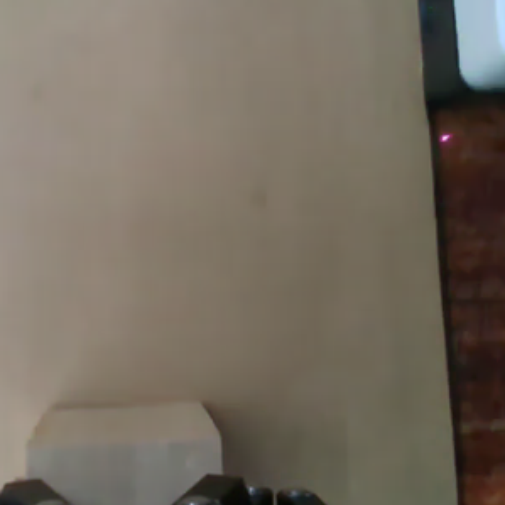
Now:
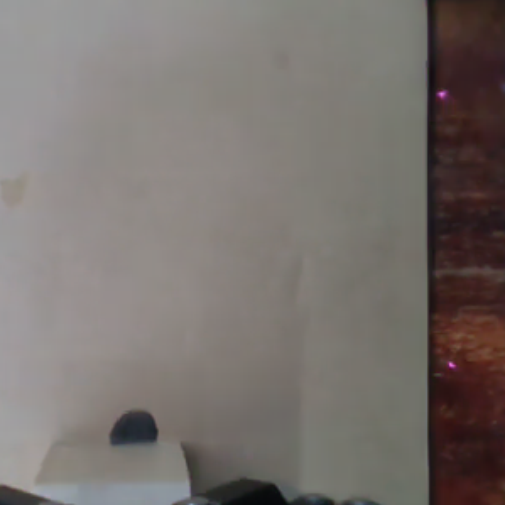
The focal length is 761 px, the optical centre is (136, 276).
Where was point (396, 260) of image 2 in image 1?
[417, 416]
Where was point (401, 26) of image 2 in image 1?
[405, 144]
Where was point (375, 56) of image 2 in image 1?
[378, 180]
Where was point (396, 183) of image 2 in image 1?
[411, 325]
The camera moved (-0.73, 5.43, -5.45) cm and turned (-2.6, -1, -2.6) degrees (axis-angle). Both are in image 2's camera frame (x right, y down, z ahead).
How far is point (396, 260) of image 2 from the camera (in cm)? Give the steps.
Match in image 1: (417, 416)
Lens distortion: small
Corrected for the turn = (417, 416) rotated by (2.6, 1, 2.6) degrees = (424, 394)
Disparity in y = 394 − 260 = 134 px
Pixels from centre = 394 − 276 = 118 px
Depth = (focal length × move down − pixels from centre × move ahead) / disparity = (761 × 5.43 − 118 × (-5.45)) / 134 = (4132.23 − (-643.1)) / 134 = 4775.33 / 134 = 35.6 cm
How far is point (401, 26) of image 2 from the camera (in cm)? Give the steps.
Match in image 1: (405, 144)
Lens distortion: small
Corrected for the turn = (405, 144) rotated by (2.6, 1, 2.6) degrees = (429, 120)
Disparity in y = 120 − 26 = 94 px
Pixels from centre = 120 − 276 = -156 px
Depth = (focal length × move down − pixels from centre × move ahead) / disparity = (761 × 5.43 − (-156) × (-5.45)) / 94 = (4132.23 − 850.2) / 94 = 3282.03 / 94 = 34.9 cm
